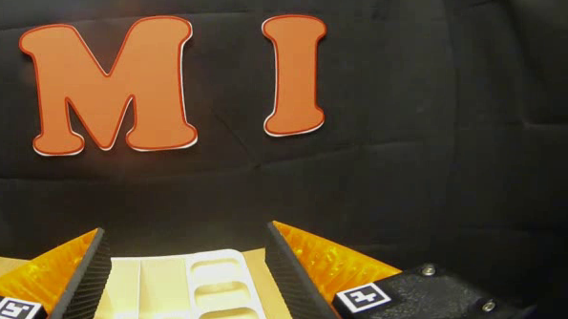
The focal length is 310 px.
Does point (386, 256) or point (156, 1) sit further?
point (386, 256)

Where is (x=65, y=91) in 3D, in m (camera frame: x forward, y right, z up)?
(0.562, -0.488, 0.164)

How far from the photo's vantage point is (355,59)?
0.832 metres

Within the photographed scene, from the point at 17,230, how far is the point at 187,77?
2.212 feet

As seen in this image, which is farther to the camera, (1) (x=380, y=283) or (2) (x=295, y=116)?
(2) (x=295, y=116)

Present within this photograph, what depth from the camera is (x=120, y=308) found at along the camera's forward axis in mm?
517

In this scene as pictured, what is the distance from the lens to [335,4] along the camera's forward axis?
771mm

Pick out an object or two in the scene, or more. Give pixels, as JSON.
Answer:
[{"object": "white slotted bookshelf", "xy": [181, 313]}]

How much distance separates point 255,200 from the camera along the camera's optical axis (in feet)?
2.694

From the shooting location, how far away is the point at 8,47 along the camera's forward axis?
47.6 cm

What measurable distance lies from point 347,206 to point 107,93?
2.499 feet

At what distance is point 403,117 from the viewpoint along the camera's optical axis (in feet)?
3.097

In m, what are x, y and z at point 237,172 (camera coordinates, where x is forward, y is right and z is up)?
(0.780, -0.115, -0.037)

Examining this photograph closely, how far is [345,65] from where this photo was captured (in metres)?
0.823

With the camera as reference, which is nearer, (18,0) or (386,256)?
(18,0)

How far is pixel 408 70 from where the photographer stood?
914 mm

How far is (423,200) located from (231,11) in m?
0.964

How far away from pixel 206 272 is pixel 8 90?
2.169 feet
